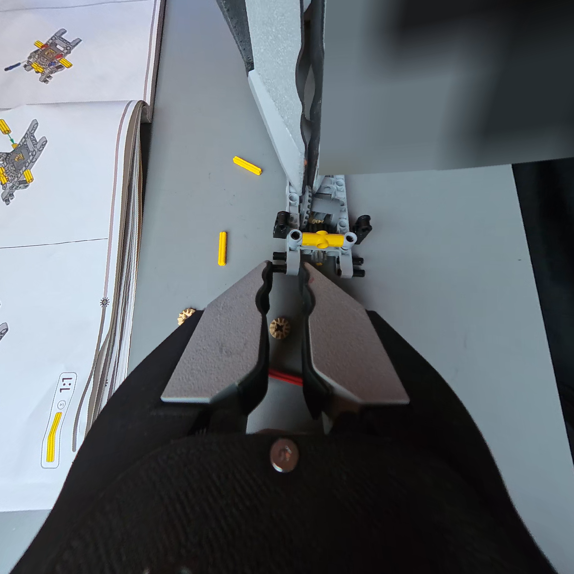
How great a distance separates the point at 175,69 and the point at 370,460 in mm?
295

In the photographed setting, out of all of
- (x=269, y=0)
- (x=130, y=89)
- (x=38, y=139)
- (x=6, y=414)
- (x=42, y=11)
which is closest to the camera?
(x=269, y=0)

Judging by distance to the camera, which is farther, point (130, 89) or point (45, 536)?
point (130, 89)

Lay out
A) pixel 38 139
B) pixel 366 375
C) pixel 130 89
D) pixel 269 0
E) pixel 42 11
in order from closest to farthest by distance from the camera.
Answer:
1. pixel 366 375
2. pixel 269 0
3. pixel 38 139
4. pixel 130 89
5. pixel 42 11

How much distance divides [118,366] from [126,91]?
0.712ft

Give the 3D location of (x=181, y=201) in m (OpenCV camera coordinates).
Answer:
(-0.076, -0.062, 0.174)

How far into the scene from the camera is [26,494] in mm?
127

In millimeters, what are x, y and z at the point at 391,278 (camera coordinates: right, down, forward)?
(67, -5, 155)

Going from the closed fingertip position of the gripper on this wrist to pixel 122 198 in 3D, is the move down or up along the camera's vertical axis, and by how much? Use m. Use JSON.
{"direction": "up", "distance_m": 0.043}

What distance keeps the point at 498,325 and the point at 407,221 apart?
0.275ft

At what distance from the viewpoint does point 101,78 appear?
0.660ft

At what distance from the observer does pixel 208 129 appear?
0.190 m

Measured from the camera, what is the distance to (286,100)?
122 mm

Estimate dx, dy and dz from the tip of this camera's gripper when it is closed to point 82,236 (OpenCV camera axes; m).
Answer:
(-0.133, -0.018, 0.005)

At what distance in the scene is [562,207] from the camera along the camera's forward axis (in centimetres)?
17.5

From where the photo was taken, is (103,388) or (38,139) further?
(38,139)

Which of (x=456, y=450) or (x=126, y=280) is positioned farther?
(x=126, y=280)

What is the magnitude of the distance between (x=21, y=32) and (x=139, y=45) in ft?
0.372

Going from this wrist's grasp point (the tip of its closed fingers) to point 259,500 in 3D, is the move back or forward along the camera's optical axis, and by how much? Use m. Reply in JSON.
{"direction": "back", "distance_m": 0.109}

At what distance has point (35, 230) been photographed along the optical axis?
0.533 feet

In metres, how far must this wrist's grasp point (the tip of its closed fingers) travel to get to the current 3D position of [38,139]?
0.205

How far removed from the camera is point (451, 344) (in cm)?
14.4

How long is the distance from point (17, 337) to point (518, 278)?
31.3 centimetres

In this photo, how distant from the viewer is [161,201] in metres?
0.175

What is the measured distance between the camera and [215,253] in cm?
16.3

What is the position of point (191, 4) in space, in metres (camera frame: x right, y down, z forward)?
(-0.091, -0.267, 0.228)

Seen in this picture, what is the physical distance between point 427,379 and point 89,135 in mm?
246
